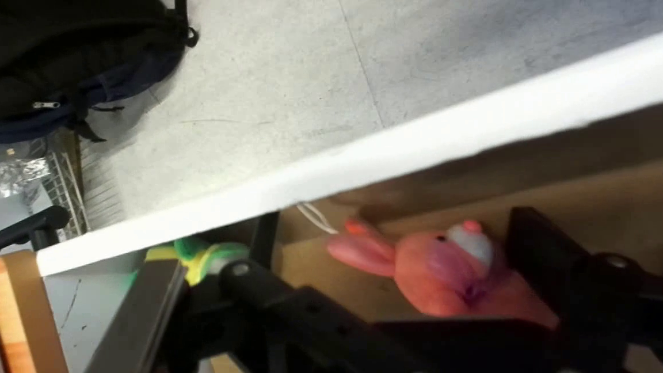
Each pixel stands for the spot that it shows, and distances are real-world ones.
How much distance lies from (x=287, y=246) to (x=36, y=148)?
980 millimetres

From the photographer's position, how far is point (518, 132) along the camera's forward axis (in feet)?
0.297

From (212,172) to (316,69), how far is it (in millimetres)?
333

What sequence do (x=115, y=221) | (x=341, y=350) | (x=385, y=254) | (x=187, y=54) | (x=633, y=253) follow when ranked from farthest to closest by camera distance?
(x=115, y=221) > (x=187, y=54) > (x=385, y=254) > (x=633, y=253) > (x=341, y=350)

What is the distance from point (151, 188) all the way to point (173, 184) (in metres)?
0.077

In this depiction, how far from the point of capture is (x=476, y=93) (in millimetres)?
610

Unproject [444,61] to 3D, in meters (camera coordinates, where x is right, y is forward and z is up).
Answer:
(0.167, 0.626, 0.187)

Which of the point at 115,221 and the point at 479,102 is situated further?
the point at 115,221

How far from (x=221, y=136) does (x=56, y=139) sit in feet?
1.377

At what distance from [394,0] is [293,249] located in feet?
1.810

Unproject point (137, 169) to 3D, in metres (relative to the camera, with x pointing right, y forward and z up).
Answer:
(-0.468, 1.015, 0.041)

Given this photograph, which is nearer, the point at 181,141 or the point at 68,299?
the point at 68,299

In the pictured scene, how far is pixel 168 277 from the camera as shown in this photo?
10.7 centimetres

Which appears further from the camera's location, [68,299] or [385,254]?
[68,299]

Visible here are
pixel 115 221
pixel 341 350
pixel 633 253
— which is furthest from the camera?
pixel 115 221

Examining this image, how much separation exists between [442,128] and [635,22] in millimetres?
561

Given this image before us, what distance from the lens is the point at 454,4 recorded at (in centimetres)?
60.7

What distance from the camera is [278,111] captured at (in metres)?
0.794

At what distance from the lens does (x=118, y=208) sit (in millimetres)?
1067

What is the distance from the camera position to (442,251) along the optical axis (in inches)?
6.34

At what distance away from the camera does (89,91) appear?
81.7cm

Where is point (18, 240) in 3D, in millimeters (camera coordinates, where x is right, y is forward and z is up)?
(-229, 308, -40)

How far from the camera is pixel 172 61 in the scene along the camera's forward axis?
0.878 meters
